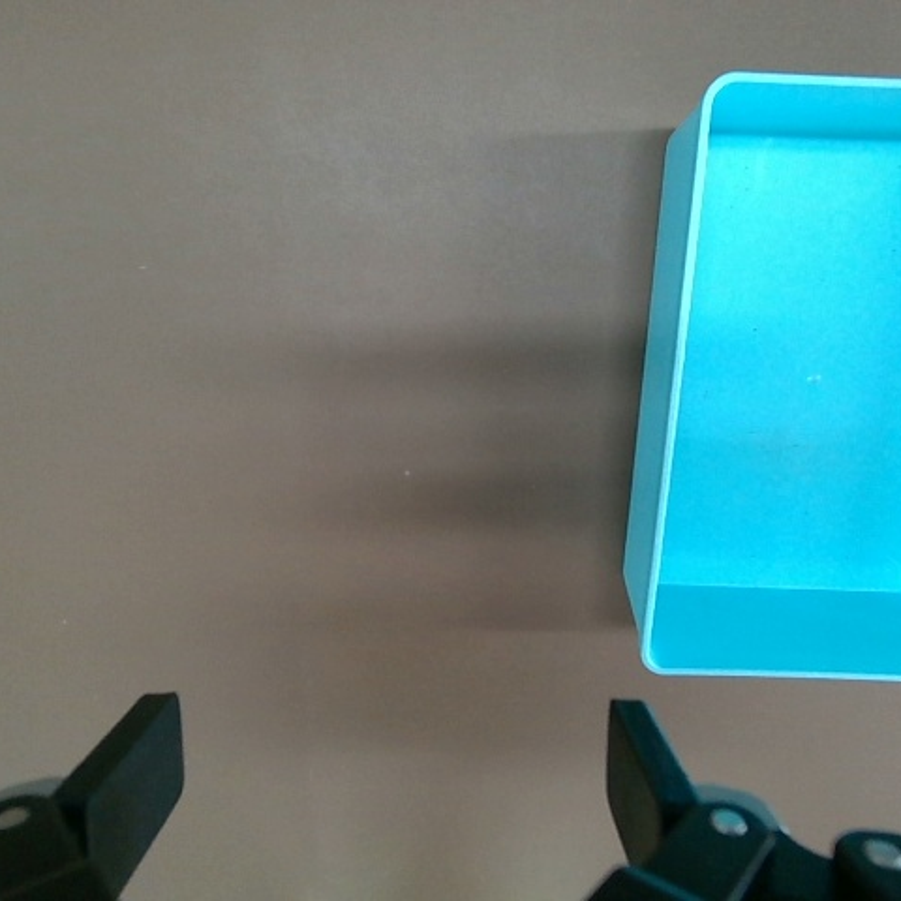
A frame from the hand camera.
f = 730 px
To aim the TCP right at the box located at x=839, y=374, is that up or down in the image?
Up.
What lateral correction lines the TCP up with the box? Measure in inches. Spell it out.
Right eleven inches.
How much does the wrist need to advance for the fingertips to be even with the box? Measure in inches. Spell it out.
Thirteen inches.
